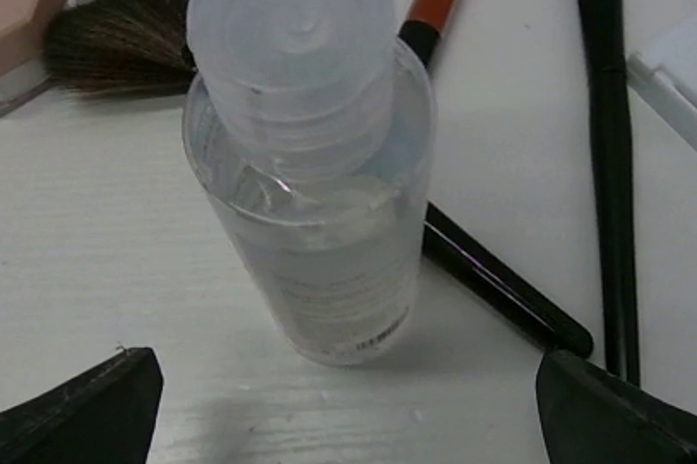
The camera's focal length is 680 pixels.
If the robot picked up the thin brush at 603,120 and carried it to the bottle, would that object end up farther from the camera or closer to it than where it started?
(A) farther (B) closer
B

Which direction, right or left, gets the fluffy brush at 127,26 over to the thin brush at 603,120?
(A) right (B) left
A

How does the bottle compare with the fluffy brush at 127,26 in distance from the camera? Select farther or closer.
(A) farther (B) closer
B

